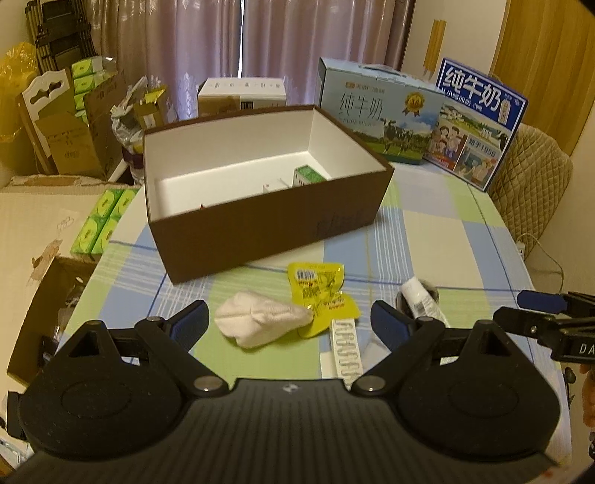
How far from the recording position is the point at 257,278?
0.377m

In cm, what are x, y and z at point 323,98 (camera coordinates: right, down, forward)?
(6.6, -27.9, 50.9)

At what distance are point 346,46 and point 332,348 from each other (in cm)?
141.8

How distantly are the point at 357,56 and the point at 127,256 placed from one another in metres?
1.408

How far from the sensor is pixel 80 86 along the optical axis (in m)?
0.889

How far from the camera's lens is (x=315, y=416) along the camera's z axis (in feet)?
0.162

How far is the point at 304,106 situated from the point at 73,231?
0.825m

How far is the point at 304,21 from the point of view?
3.633 feet

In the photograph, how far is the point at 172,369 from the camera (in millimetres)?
64

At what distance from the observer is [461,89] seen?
1.594 ft

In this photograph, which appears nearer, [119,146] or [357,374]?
[357,374]

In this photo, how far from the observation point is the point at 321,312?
32.8 centimetres

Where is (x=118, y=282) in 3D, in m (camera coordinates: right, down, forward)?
(-0.247, 0.066, 0.339)

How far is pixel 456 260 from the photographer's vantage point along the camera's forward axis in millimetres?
429

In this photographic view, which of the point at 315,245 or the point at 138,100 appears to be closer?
the point at 315,245

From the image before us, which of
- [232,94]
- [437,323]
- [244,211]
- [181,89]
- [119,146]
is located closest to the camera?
[437,323]

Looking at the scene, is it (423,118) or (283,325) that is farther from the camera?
(423,118)

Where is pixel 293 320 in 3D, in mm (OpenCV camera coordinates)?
(3, 87, 281)

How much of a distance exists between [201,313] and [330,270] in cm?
28.1

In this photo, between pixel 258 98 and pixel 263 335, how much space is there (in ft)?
1.434

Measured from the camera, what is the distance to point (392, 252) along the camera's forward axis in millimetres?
428

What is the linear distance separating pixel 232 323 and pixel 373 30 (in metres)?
1.436

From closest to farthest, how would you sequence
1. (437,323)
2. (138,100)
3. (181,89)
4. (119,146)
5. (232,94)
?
(437,323), (232,94), (138,100), (119,146), (181,89)
